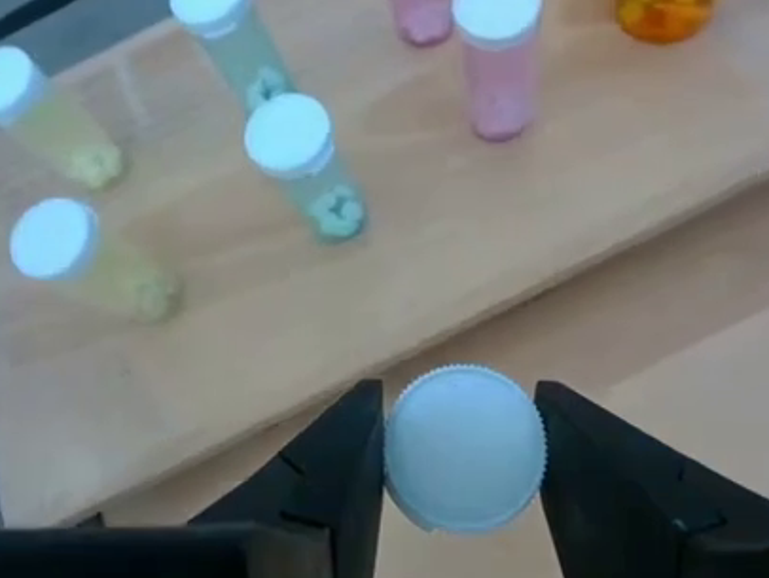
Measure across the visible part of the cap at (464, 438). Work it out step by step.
Real size ≈ 2.6 cm
Endpoints: (464, 366), (464, 531)
Apparent size = 531 - 366 = 165 px
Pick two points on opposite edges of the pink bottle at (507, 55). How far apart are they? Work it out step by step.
Real size ≈ 2.3 cm
Endpoints: (464, 55), (536, 55)
Apparent size = 536 - 464 = 72 px
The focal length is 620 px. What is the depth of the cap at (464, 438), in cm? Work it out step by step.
Distance = focal length * real size / apparent size = 620 * 2.6 / 165 = 9.8 cm
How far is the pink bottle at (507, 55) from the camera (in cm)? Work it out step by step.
Distance = focal length * real size / apparent size = 620 * 2.3 / 72 = 19.8 cm
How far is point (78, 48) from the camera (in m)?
1.427
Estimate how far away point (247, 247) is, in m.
0.246
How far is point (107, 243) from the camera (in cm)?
19.9
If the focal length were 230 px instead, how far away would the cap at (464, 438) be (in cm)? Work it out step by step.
Distance = focal length * real size / apparent size = 230 * 2.6 / 165 = 3.6 cm
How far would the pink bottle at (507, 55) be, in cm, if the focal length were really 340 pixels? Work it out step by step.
Distance = focal length * real size / apparent size = 340 * 2.3 / 72 = 10.9 cm
